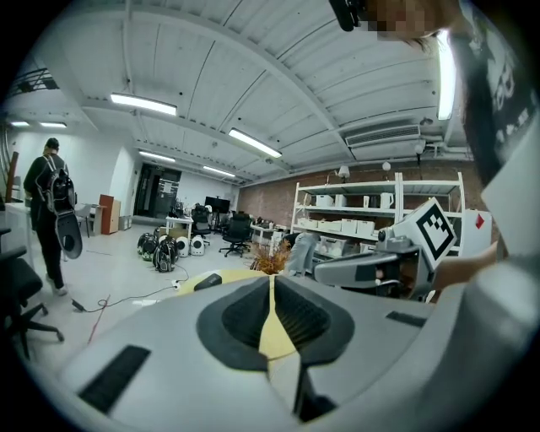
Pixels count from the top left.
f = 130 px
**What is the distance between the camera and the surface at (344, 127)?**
1.71 m

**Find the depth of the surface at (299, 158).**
3.37 m

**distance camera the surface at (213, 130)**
2.41 m

